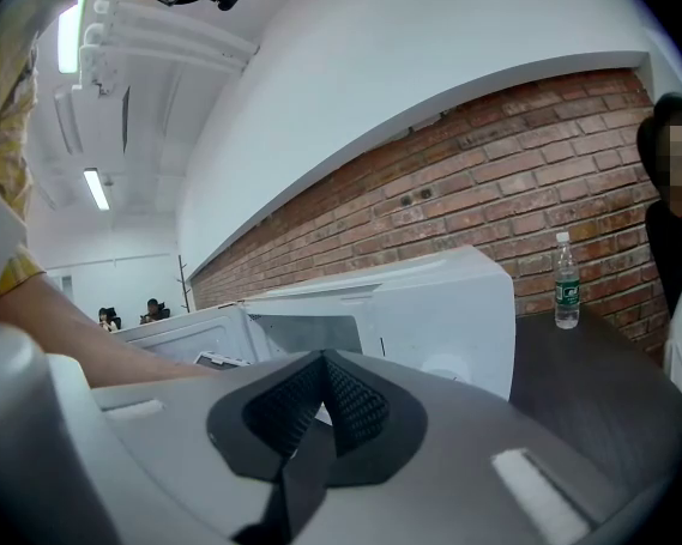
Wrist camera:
### What's the distance from my viewpoint to point 339,338?
A. 54.3 cm
B. 549.4 cm
C. 254.1 cm
D. 117.5 cm
A. 54.3 cm

### From where this photo was taken, how far away is point 393,254?
A. 109.0 cm
B. 64.1 cm
B. 64.1 cm

### Looking at this photo, what's the depth of point 392,197?
A. 14.4 cm
B. 37.3 cm
C. 60.2 cm
D. 23.2 cm
C. 60.2 cm

